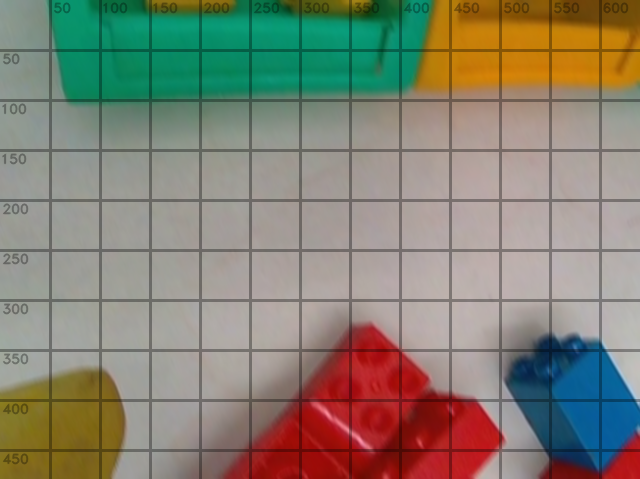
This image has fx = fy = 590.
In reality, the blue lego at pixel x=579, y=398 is 1.7 inches wide.
